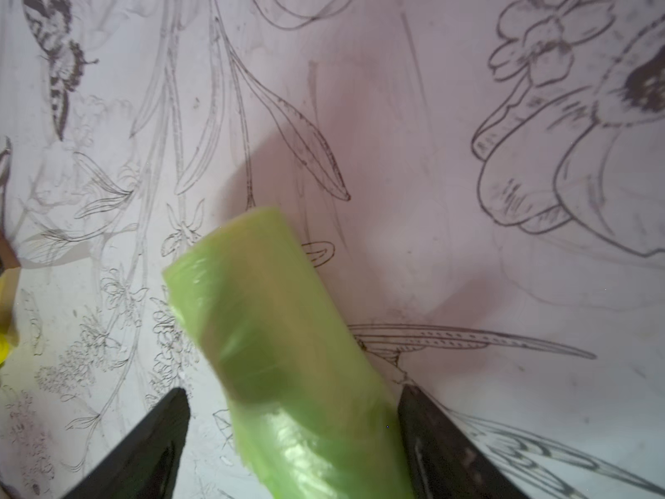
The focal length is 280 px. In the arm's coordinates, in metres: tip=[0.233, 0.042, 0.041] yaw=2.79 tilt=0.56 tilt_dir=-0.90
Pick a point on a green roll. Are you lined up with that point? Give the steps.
Green roll: at (280, 337)
Going straight down, the gripper lands at: (294, 404)
Offset right in the image ≈ -0.004 m
Offset up in the image ≈ 0.023 m
Image right, in the arm's axes = (cos(yaw), sin(yaw)) = (cos(2.79), sin(2.79)) = (-0.939, 0.344)
Image up, in the arm's axes = (-sin(yaw), cos(yaw)) = (-0.344, -0.939)
Move = offset right × image right + offset up × image up = -0.004 × (-0.939, 0.344) + 0.023 × (-0.344, -0.939) = (-0.004, -0.023) m
New position = tip + move = (0.233, 0.042) + (-0.004, -0.023) = (0.229, 0.019) m
Distance to move = √((-0.004)² + (-0.023)²) = 0.023 m
Lined up (within 0.02 m)? 0.023 ≥ 0.02, so no
